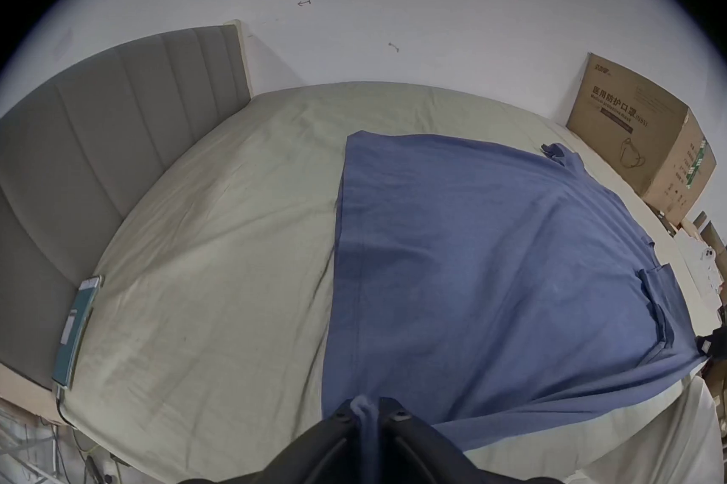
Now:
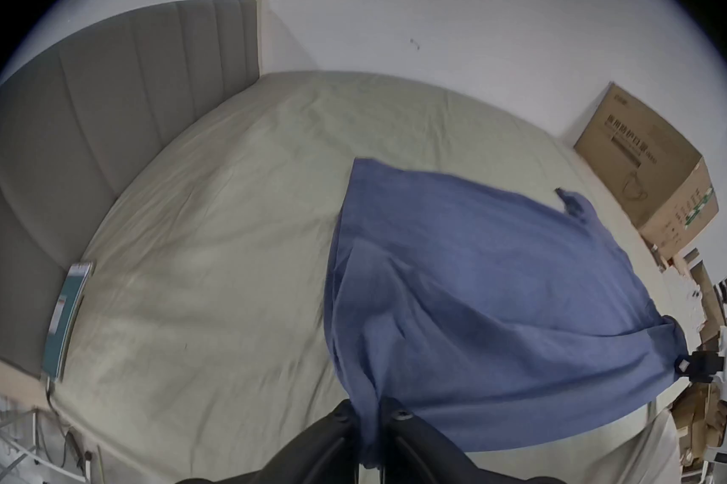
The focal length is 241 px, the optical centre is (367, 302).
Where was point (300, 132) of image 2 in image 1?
[292, 139]
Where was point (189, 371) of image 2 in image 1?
[188, 362]
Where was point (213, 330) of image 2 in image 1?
[211, 320]
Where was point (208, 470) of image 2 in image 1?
[206, 464]
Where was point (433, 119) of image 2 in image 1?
[421, 113]
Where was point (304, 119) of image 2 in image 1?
[295, 127]
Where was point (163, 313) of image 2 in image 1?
[165, 311]
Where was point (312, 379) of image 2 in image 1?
[311, 359]
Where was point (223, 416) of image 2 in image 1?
[219, 405]
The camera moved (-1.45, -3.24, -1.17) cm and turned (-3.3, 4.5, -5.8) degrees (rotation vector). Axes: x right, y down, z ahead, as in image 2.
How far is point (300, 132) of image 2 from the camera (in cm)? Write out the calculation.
In image 1: (292, 139)
Lens distortion: too large to triangulate
Depth by eye: about 33.6 cm
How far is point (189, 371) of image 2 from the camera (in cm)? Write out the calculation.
In image 1: (188, 362)
Lens distortion: too large to triangulate
Depth by eye: about 15.8 cm
